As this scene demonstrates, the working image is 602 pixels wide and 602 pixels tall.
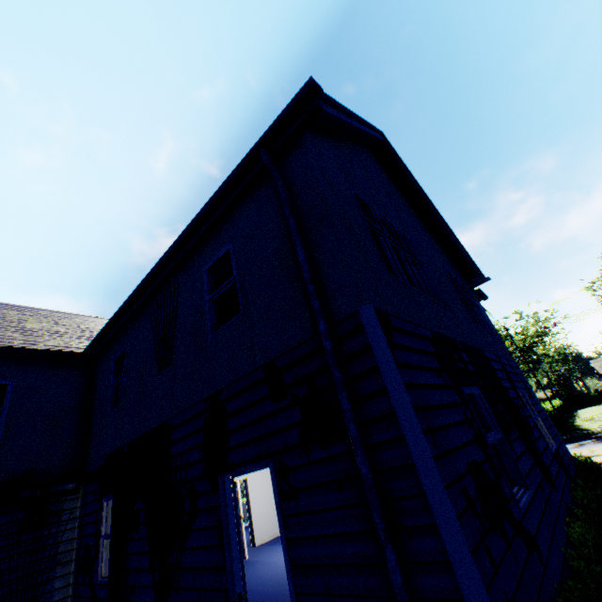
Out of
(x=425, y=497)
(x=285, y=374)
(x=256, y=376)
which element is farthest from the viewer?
(x=256, y=376)

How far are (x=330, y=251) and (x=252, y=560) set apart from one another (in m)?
10.3

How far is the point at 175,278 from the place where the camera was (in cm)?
712

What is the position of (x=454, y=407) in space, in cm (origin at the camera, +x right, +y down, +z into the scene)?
(198, 137, 387)

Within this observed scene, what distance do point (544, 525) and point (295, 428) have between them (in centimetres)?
374

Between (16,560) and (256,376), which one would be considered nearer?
(256,376)

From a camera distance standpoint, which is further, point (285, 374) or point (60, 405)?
point (60, 405)

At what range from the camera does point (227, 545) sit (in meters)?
4.11

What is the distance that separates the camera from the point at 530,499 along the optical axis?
429cm

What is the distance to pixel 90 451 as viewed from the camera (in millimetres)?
8547

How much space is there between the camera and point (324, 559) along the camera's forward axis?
123 inches

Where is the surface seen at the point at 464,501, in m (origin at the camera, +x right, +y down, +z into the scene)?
(1.52, 1.87, 2.81)

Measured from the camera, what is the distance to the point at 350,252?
12.8 feet

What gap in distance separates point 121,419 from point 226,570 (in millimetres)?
4950

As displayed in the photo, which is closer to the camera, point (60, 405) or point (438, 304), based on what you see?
point (438, 304)

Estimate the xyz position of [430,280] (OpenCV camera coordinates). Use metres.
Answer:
(3.01, -0.47, 7.01)

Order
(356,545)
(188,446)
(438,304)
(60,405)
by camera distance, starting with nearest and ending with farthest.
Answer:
(356,545)
(188,446)
(438,304)
(60,405)

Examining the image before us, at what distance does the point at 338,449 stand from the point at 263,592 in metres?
5.68

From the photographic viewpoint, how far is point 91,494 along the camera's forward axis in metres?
7.82

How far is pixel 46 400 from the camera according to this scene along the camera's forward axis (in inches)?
348

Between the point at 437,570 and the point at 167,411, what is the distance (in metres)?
5.20

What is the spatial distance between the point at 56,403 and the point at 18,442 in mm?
1213

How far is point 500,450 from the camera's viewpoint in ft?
15.7
